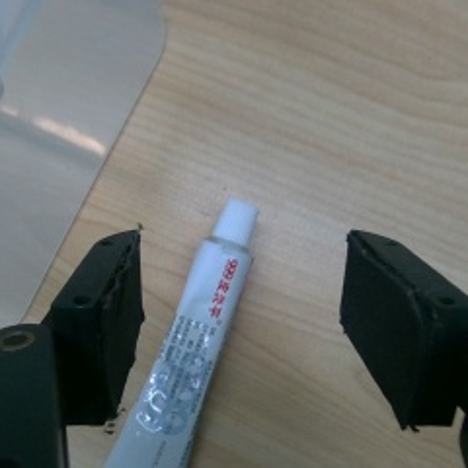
Operator: With respect to the white cap near (234, 221), does the small white ointment tube appear down or up in the frame?
Robot: Down.
Operator: For a robot that picked up the small white ointment tube, which way would it carry it to reach the white cap near (234, 221), left or right in the frame?
Robot: Right.
Operator: Is the white cap near (234, 221) narrower than a width of 2.8 cm? Yes or no?
Robot: Yes.
